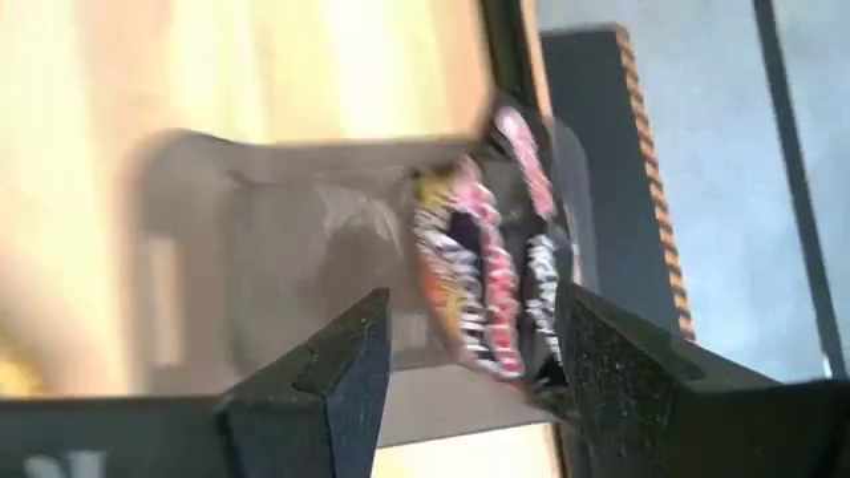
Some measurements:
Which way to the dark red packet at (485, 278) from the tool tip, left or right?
right
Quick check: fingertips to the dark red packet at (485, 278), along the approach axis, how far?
7.5 cm
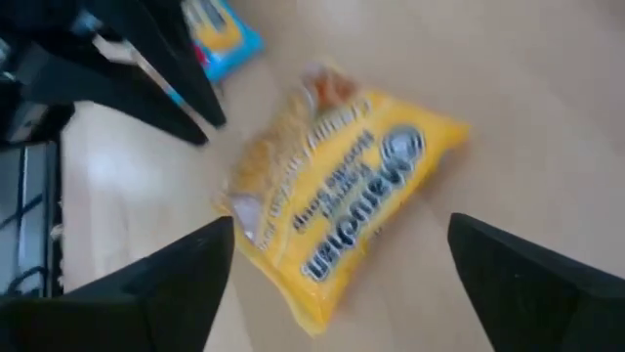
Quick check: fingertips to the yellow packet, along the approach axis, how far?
6.6 cm
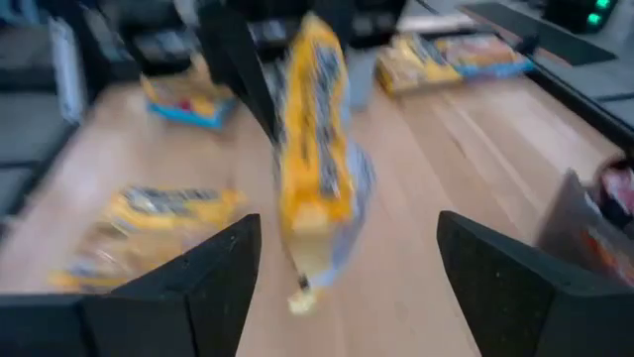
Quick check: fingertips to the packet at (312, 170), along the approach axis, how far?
3.2 cm
